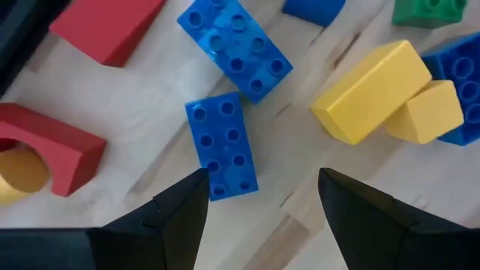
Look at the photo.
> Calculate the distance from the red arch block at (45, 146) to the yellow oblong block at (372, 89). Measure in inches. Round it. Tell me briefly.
From the red arch block at (45, 146) to the yellow oblong block at (372, 89) it is 7in.
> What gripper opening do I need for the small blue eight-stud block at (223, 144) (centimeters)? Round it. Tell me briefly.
The estimated width of the small blue eight-stud block at (223, 144) is 3cm.
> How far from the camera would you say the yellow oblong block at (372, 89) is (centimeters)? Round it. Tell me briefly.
From where the picture was taken, the yellow oblong block at (372, 89) is about 14cm away.
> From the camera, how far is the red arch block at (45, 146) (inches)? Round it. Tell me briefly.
In this image, the depth of the red arch block at (45, 146) is roughly 5in.
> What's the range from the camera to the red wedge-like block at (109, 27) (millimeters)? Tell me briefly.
From the viewpoint of this photo, the red wedge-like block at (109, 27) is 128mm away.
